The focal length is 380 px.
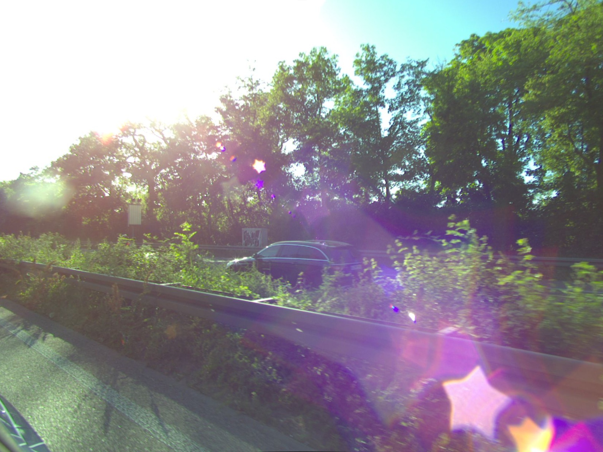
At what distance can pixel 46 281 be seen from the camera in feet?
29.8

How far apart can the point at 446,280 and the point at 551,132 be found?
2408 cm

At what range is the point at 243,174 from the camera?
2632 centimetres

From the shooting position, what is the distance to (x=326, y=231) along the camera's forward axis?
81.6ft

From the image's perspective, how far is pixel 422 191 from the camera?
79.4 ft

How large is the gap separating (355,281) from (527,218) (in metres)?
12.1

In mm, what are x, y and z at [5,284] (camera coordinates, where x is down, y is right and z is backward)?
(1496, -7821, -10000)

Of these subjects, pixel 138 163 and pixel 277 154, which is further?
pixel 138 163

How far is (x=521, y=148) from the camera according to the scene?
28.8 m

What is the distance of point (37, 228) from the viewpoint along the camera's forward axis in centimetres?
6467

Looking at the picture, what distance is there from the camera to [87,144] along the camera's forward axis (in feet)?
167

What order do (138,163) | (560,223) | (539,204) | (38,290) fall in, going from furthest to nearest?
1. (138,163)
2. (539,204)
3. (560,223)
4. (38,290)

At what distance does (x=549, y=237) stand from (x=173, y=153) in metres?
27.8

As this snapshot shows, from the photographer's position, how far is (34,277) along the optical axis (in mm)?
8272

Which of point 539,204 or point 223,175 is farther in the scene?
point 223,175

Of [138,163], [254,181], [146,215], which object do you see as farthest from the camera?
[146,215]

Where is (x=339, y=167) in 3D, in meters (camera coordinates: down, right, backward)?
(-3.19, 2.16, -21.15)

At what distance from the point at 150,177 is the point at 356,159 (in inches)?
976

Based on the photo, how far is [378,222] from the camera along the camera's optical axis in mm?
22048

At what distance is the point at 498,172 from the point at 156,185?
103ft

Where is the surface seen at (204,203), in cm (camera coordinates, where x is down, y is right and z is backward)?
(-191, -856, -3328)

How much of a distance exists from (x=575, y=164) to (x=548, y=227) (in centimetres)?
718

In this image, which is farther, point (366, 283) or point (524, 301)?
point (524, 301)
